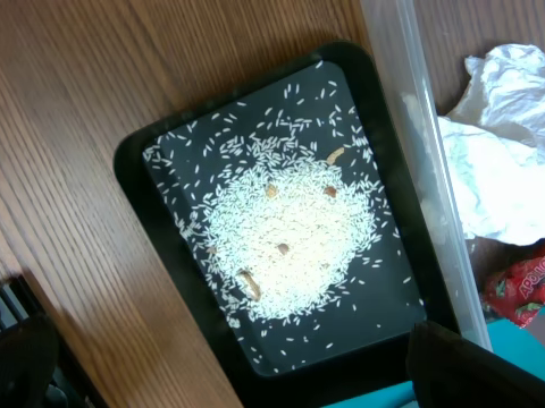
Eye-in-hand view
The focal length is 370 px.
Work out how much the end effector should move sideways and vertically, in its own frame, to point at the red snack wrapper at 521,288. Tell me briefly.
Move the gripper 21.4 cm right and 10.2 cm down.
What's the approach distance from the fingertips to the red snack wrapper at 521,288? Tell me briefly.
About 14.5 cm along the axis.
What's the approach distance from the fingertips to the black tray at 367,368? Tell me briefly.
About 16.0 cm along the axis.
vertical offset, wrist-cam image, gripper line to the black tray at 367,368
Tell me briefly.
Estimate: 20.4 cm down.
